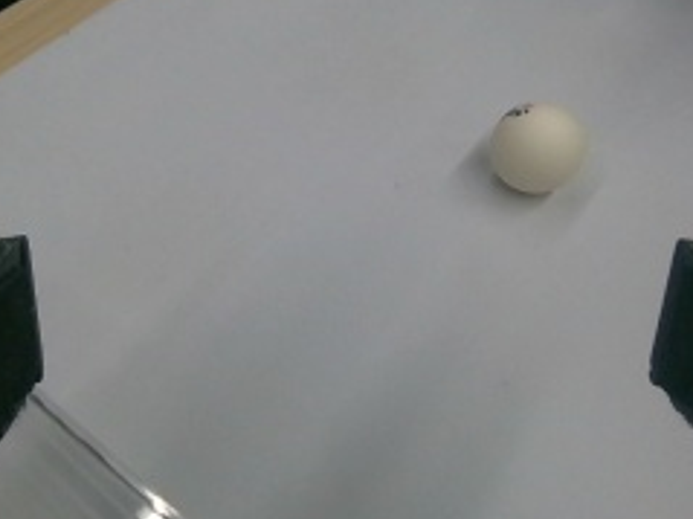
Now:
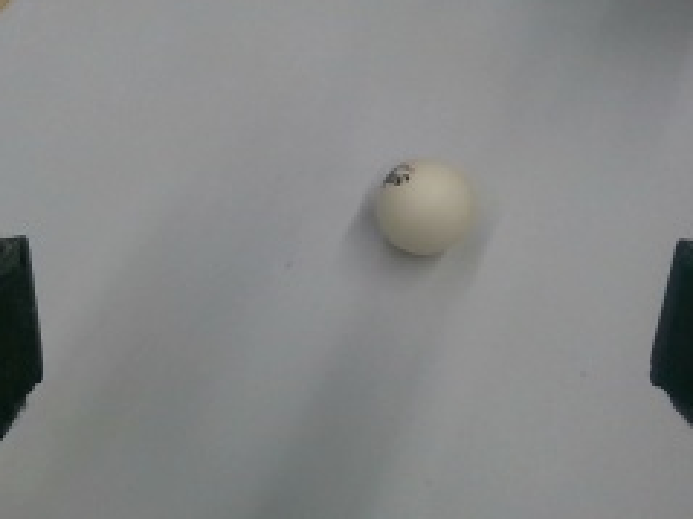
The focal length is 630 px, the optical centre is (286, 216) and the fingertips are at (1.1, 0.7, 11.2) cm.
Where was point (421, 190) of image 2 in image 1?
[538, 126]
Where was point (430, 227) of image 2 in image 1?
[542, 159]
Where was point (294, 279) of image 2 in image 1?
[400, 198]
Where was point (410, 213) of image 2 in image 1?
[525, 142]
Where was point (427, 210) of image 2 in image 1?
[542, 143]
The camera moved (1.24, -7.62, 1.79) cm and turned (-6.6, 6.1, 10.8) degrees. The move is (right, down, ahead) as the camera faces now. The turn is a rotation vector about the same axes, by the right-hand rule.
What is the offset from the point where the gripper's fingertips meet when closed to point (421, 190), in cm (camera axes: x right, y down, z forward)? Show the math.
In image 1: (538, 126)
Lens distortion: small
Corrected for the turn = (538, 126) rotated by (6.6, -6.1, -10.8) degrees = (441, 16)
Shift in y = 16 − 190 = -174 px
Pixels from centre = 16 − 216 = -200 px
Depth = (focal length × move down − pixels from centre × move ahead) ÷ shift = (630 × (-7.62) − (-200) × 1.79) ÷ (-174) = (-4800.6 − (-358)) ÷ (-174) = -4442.6 ÷ (-174) = 25.5 cm
Right of the camera = (x − centre x) × depth ÷ focal length = (421 − 286) × 25.5 ÷ 630 = 5.5 cm
Down from the camera = (y − centre y) × depth ÷ focal length = (190 − 216) × 25.5 ÷ 630 = -1.1 cm
From the fingertips = (right, down, depth) − fingertips = (5.5, -1.1, 25.5) − (1.1, 0.7, 11.2) = (4.4, -1.8, 14.3) cm
If I closed now, would that point be between the fingertips? no
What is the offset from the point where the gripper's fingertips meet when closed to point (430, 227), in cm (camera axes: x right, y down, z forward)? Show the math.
In image 1: (542, 159)
Lens distortion: small
Corrected for the turn = (542, 159) rotated by (6.6, -6.1, -10.8) degrees = (450, 48)
Shift in y = 48 − 227 = -179 px
Pixels from centre = 48 − 216 = -168 px
Depth = (focal length × move down − pixels from centre × move ahead) ÷ shift = (630 × (-7.62) − (-168) × 1.79) ÷ (-179) = (-4800.6 − (-300.72)) ÷ (-179) = -4499.88 ÷ (-179) = 25.1 cm
Right of the camera = (x − centre x) × depth ÷ focal length = (430 − 286) × 25.1 ÷ 630 = 5.7 cm
Down from the camera = (y − centre y) × depth ÷ focal length = (227 − 216) × 25.1 ÷ 630 = 0.4 cm
From the fingertips = (right, down, depth) − fingertips = (5.7, 0.4, 25.1) − (1.1, 0.7, 11.2) = (4.6, -0.3, 13.9) cm
If I closed now, would that point be between the fingertips? no
